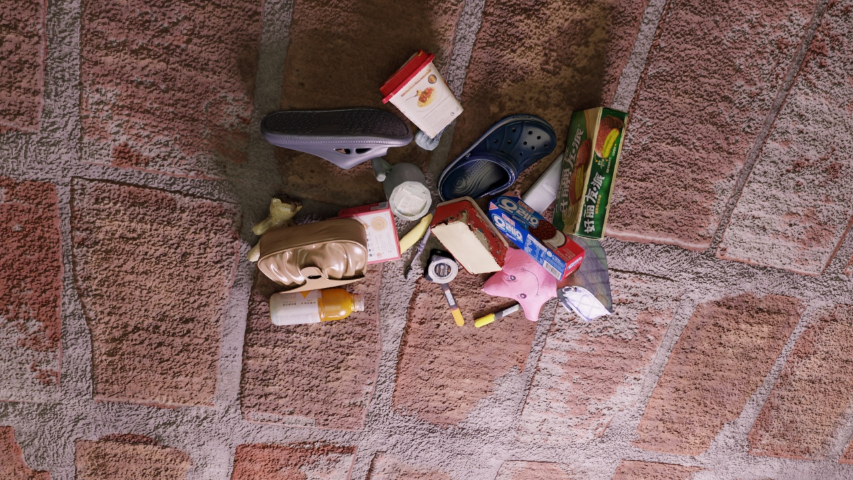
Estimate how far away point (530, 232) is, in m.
1.151
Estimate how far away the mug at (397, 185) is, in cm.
115.1
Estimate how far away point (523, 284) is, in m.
1.257
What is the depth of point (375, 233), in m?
1.190
